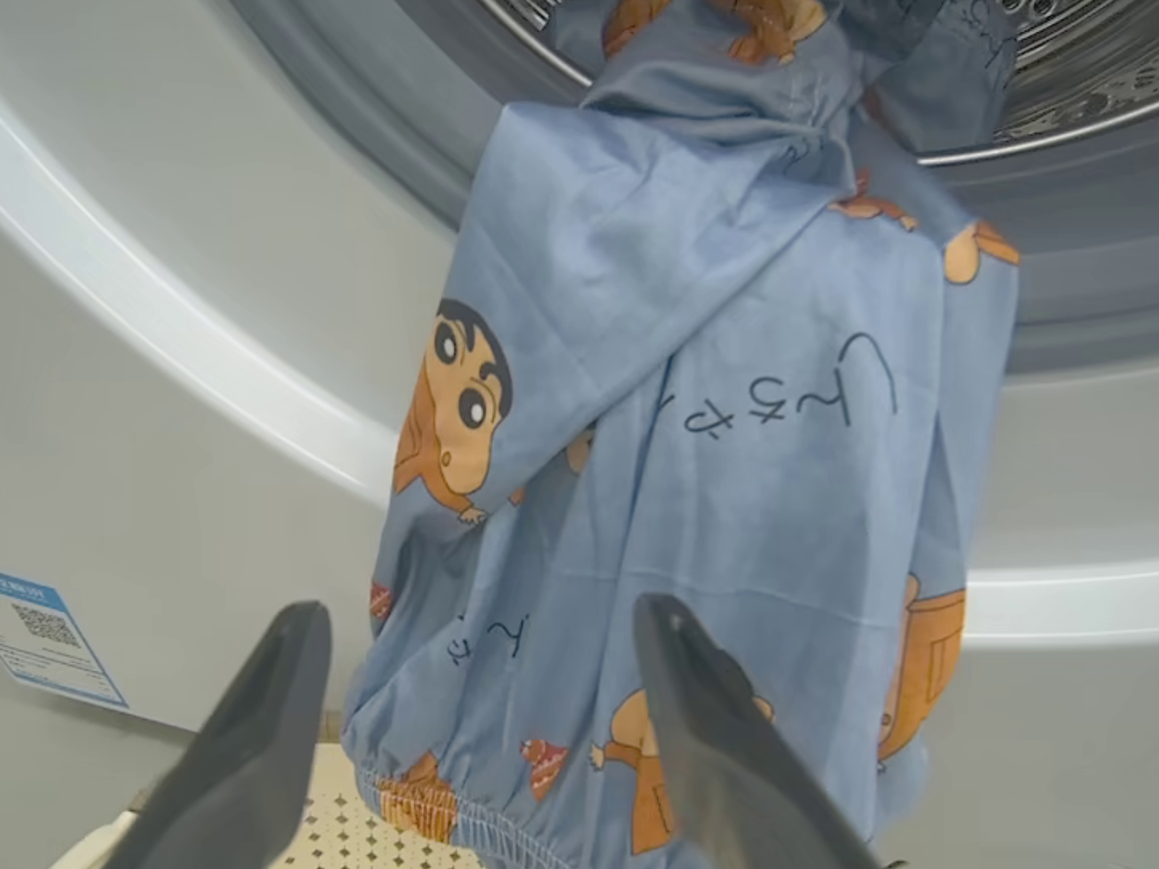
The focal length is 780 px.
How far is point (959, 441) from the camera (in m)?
0.17
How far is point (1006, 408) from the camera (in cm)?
17.9
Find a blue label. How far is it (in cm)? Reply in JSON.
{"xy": [24, 625], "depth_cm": 32.9}
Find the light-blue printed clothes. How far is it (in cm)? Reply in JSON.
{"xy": [723, 401], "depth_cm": 16.0}
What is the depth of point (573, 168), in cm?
15.7
